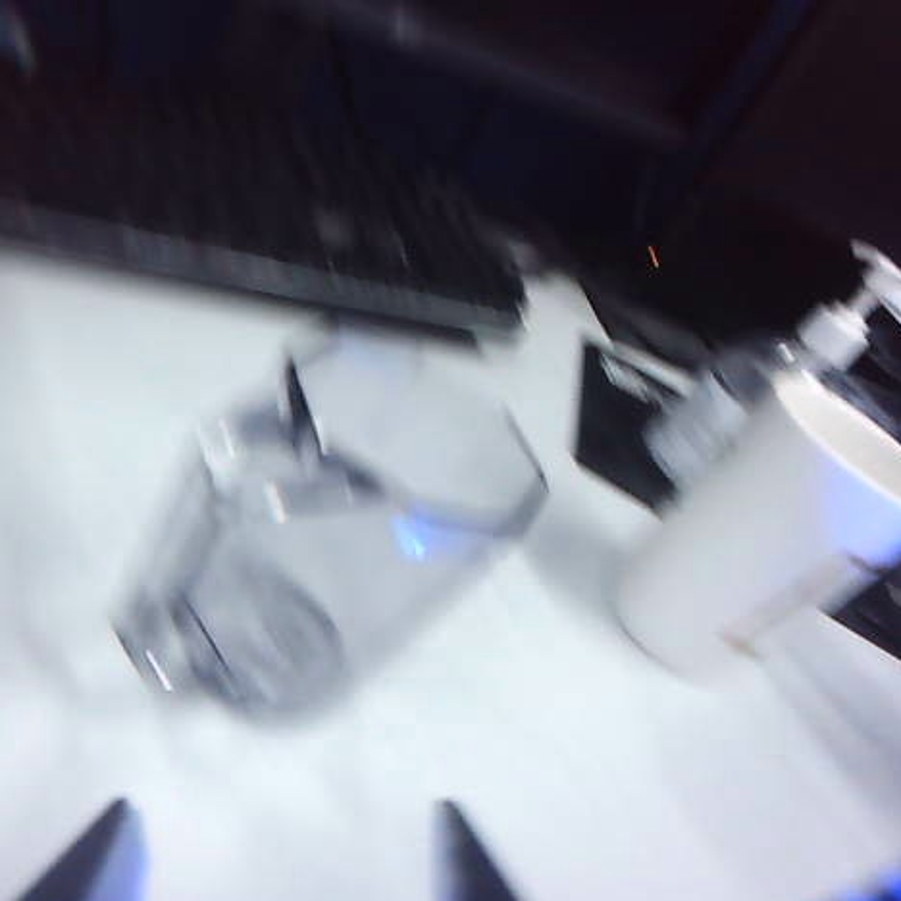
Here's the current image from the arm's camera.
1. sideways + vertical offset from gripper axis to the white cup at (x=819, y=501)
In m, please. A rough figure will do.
Right: 0.17 metres / down: 0.09 metres.
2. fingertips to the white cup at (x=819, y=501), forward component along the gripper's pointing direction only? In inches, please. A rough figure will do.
Around 9 inches.
